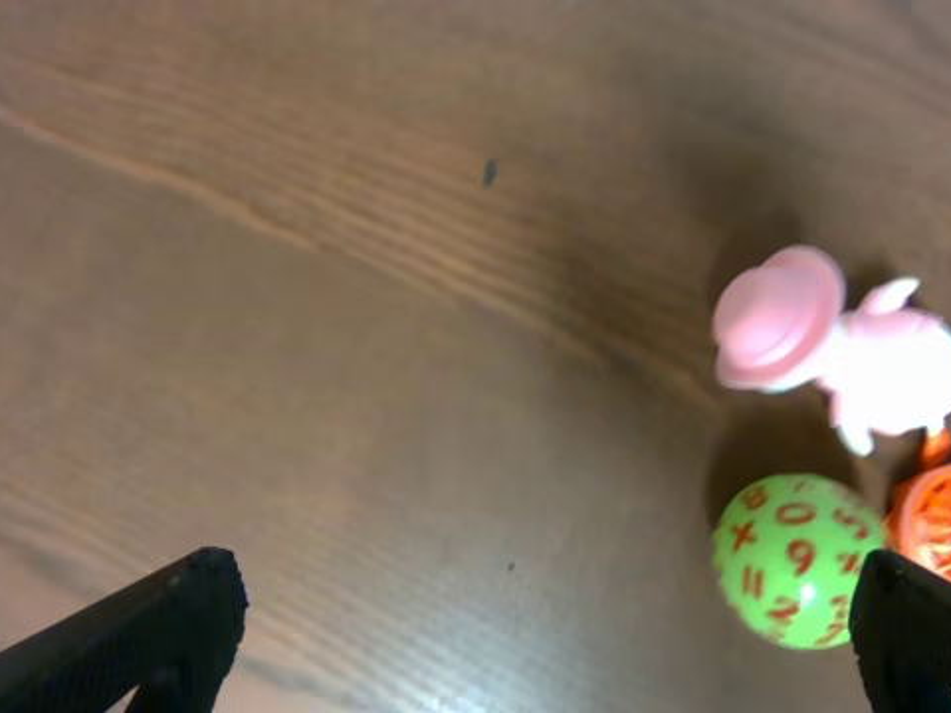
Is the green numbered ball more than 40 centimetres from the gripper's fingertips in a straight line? Nope
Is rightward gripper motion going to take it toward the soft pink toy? Yep
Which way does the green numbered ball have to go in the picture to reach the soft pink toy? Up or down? up
